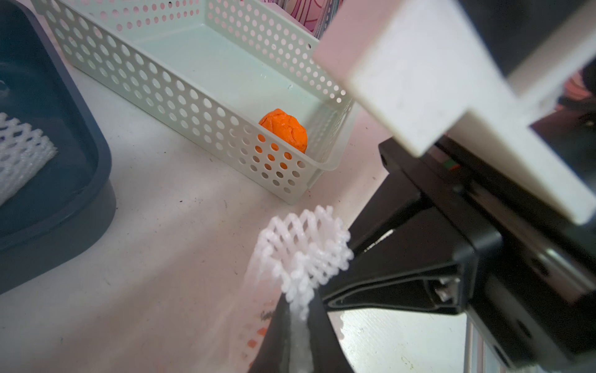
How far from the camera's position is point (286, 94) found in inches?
14.68

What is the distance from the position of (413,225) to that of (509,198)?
32 mm

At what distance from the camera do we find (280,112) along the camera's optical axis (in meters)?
0.242

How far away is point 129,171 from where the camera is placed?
202mm

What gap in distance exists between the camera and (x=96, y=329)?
0.457 ft

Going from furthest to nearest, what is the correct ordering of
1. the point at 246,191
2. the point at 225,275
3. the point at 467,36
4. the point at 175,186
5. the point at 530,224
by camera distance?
1. the point at 246,191
2. the point at 175,186
3. the point at 225,275
4. the point at 530,224
5. the point at 467,36

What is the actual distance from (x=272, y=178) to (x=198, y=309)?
12.7 centimetres

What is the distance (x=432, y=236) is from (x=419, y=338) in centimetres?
21.0

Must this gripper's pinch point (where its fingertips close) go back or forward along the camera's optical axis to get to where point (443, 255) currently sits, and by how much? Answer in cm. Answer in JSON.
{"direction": "back", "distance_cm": 2.1}

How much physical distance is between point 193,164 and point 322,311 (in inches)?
8.23

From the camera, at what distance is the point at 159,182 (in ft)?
0.679

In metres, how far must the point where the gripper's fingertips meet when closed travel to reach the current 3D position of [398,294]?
0.056

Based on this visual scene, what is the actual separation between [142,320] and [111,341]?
0.018 m

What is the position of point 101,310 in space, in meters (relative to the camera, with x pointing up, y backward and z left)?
(-0.083, -0.145, 0.138)

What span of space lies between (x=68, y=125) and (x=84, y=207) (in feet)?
0.460

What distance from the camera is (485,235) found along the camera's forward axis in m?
0.071

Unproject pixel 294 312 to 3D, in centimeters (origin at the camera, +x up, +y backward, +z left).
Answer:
(-4.7, -8.1, 0.2)

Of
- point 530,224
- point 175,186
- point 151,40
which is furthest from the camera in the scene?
point 151,40

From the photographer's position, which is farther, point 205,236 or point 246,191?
point 246,191

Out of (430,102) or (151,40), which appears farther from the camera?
(151,40)

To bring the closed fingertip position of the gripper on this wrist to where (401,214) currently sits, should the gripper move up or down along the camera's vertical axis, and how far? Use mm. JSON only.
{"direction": "up", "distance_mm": 37}

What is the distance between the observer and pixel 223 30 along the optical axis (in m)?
0.391

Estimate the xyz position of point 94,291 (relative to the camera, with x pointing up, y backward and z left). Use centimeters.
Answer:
(-7.2, -14.8, 14.6)

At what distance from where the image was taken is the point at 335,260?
100 mm

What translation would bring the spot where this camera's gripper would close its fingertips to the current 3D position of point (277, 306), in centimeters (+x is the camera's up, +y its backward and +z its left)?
(0.6, 1.5, 0.9)

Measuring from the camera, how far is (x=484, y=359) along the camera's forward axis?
0.771ft
